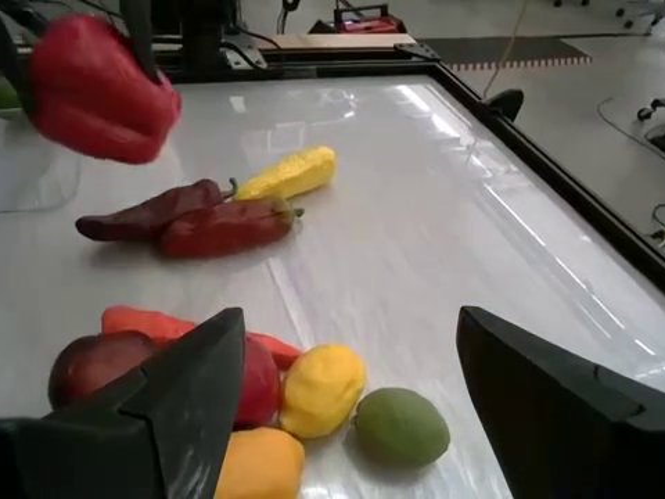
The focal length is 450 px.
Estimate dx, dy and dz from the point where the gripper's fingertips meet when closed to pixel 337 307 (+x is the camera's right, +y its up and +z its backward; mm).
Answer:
(-2, -29, -275)

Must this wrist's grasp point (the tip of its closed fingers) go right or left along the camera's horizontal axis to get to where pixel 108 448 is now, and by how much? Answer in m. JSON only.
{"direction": "left", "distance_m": 0.031}

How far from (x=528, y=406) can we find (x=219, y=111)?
1.931 feet

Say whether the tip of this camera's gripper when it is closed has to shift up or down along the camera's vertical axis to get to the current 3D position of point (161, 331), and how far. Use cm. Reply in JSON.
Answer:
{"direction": "down", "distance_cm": 3.7}

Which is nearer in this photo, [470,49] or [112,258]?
[112,258]

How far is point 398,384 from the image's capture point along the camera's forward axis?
1.113 ft

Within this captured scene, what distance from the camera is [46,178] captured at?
45.3 cm

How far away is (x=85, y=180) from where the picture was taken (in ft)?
1.506

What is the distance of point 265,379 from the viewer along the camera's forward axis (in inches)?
10.42

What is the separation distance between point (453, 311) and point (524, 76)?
3518 millimetres

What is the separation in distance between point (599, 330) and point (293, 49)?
61.8 centimetres

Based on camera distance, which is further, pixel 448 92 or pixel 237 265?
pixel 448 92

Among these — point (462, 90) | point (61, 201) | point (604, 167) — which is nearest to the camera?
point (61, 201)

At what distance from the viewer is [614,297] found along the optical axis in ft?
1.438

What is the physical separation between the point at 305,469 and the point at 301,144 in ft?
1.270

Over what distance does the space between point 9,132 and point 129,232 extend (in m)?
0.259

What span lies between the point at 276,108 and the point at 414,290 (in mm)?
345

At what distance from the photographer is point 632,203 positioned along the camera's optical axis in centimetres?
236.4

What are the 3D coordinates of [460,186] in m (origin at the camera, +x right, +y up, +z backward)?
(0.150, 0.074, -0.540)

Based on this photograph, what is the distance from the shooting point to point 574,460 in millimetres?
68

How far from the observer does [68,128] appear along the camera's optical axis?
0.742ft

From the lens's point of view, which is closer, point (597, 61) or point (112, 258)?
point (112, 258)

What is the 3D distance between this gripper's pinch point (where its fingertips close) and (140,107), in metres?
0.191

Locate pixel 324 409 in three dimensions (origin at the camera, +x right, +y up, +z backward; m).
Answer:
(-0.005, -0.098, -0.275)

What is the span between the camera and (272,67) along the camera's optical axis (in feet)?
2.239

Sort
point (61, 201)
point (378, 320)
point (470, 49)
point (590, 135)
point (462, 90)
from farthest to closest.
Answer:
point (470, 49)
point (590, 135)
point (462, 90)
point (61, 201)
point (378, 320)

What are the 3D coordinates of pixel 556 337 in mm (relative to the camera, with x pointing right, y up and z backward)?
(191, -75, -393)
